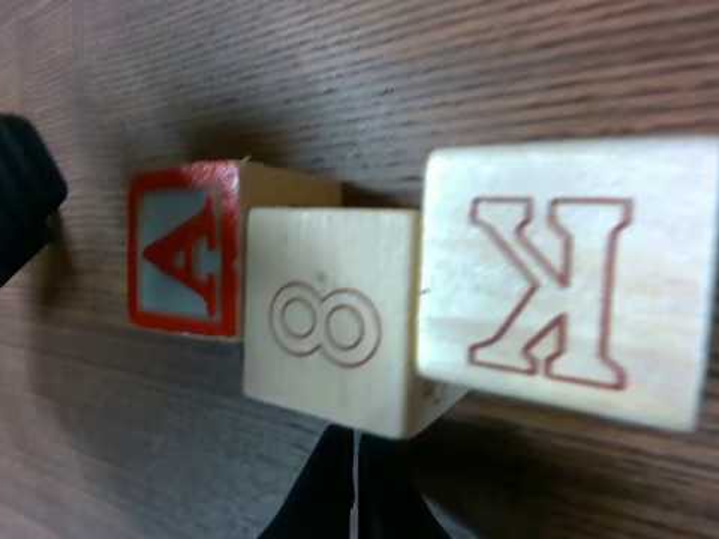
the surface at (116, 220) distance from the cube located at (187, 246) (cm): 7
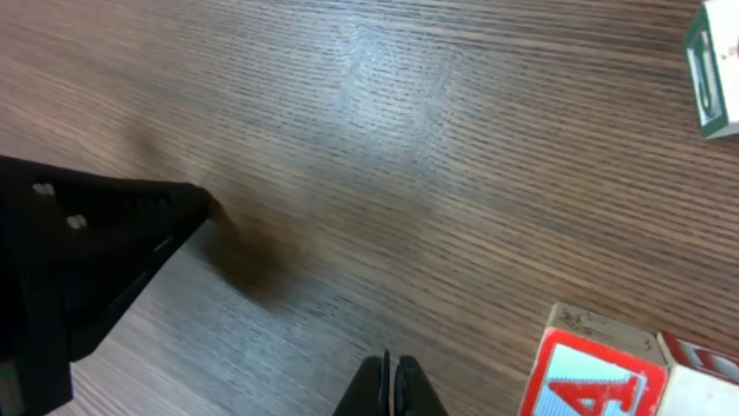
the surface at (203, 39) distance from the surface at (380, 249) (cm): 13
